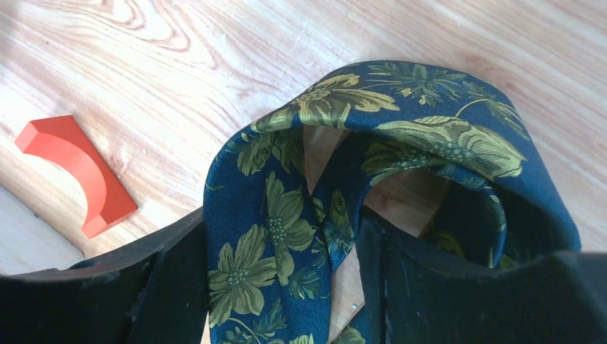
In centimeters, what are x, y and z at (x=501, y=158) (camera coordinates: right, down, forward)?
(5.2, -0.3, 7.8)

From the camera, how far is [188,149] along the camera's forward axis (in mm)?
176

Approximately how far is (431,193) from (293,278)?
76 millimetres

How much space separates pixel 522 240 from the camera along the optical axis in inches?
4.15

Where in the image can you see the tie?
(264, 236)

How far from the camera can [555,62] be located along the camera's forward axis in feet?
0.361

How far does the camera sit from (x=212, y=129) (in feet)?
0.547

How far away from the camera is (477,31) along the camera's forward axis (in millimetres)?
115

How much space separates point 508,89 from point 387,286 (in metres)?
0.089

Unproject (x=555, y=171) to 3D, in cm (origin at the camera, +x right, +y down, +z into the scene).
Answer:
(10.1, 0.1, 12.1)

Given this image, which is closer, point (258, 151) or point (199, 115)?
point (258, 151)

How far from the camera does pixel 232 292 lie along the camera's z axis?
12.4cm

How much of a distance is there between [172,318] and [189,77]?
119mm

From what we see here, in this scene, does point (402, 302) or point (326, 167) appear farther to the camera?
point (326, 167)

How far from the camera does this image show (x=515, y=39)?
0.112 meters

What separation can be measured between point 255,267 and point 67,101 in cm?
17.0

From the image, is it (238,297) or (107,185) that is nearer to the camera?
(238,297)

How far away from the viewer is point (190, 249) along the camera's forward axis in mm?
104
